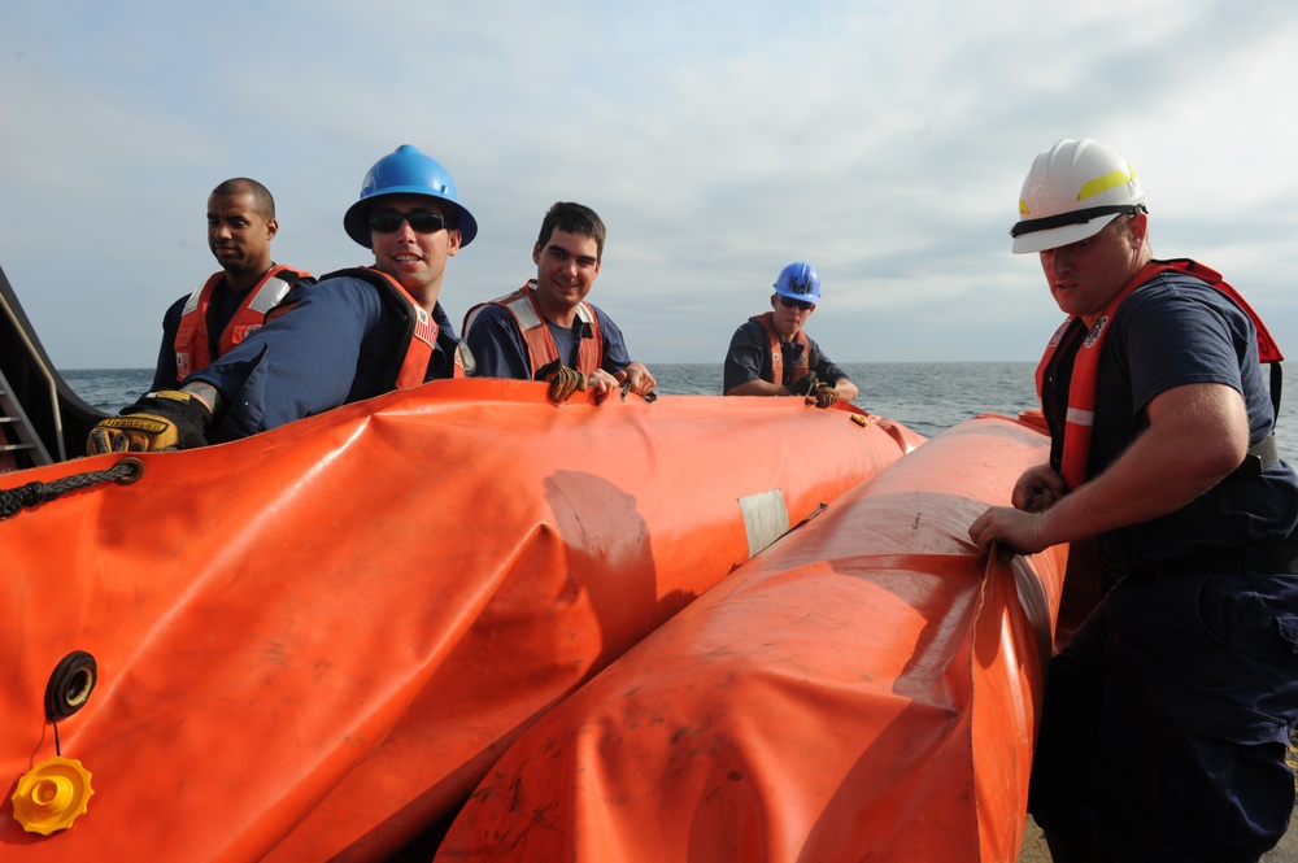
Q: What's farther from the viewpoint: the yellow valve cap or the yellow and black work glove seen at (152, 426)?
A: the yellow and black work glove
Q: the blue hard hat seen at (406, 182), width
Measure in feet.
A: approx. 0.8ft
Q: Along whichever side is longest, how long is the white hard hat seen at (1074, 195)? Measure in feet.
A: approx. 0.8ft
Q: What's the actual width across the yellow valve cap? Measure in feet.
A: approx. 0.3ft
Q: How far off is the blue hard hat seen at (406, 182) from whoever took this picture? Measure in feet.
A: approx. 6.9ft
